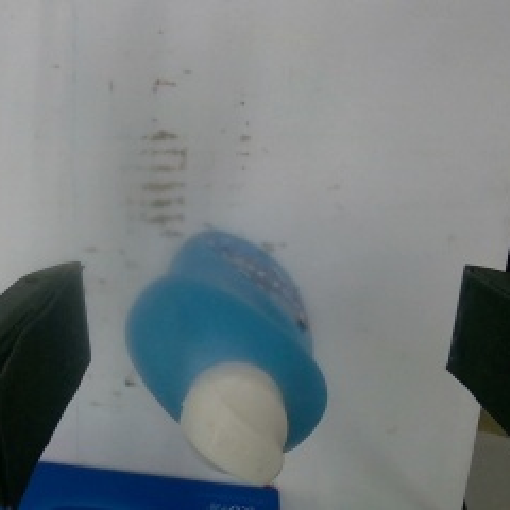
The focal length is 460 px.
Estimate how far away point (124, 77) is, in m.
0.306
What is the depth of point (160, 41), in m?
0.301
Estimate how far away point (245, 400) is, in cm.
13.8
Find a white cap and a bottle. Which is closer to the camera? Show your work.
White cap: pixel (234, 419), depth ≈ 13.5 cm
Bottle: pixel (217, 334), depth ≈ 16.3 cm
Depths: 13.5 < 16.3
Closer: white cap
